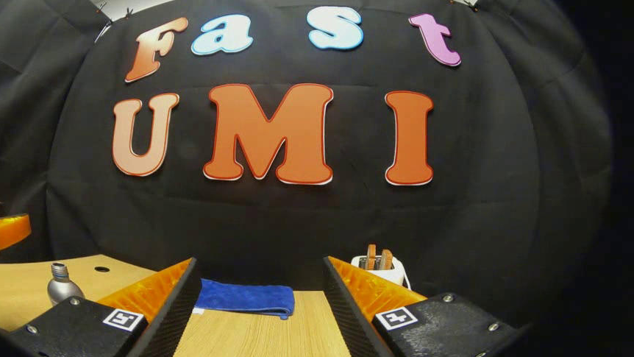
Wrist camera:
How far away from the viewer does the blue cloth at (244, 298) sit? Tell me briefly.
About 53.4 centimeters.
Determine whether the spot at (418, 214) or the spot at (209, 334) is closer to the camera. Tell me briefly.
The spot at (209, 334), it seems.
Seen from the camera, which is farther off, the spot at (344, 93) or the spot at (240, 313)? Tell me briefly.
Looks like the spot at (344, 93).
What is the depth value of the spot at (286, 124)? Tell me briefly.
Estimated at 62.7 centimeters.
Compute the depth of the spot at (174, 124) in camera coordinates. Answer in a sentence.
That's 60.3 centimeters.
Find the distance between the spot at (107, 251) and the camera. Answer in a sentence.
Its depth is about 57.3 centimeters.
